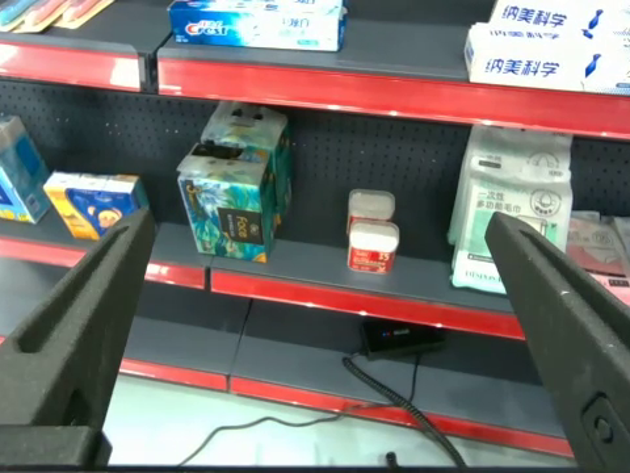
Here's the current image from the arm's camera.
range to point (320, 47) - 0.483 metres
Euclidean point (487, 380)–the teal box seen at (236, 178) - 0.747 metres
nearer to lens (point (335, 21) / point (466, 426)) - point (335, 21)
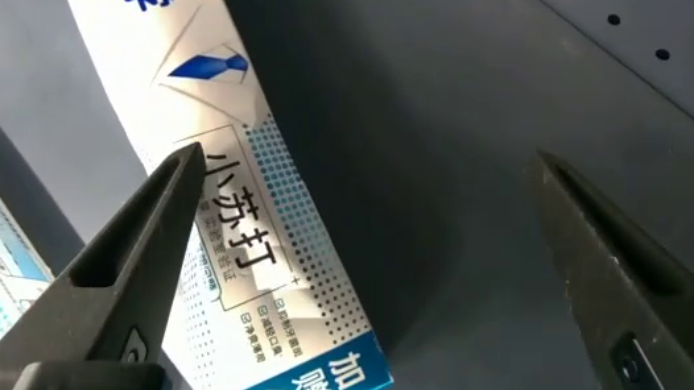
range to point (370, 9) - 0.210 metres
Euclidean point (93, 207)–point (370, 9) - 0.155 metres
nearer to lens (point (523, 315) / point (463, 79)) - point (523, 315)
